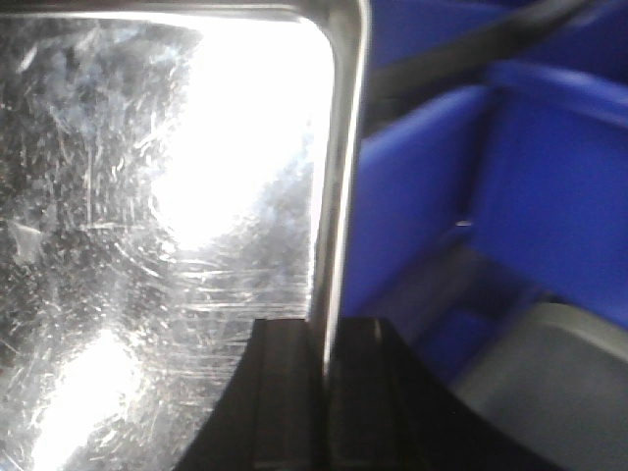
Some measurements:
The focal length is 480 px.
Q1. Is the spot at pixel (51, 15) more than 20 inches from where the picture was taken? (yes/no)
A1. No

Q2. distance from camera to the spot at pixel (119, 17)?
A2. 167 millimetres

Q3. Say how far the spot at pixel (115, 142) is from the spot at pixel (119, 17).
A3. 43 millimetres

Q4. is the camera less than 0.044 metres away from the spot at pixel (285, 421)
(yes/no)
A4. No

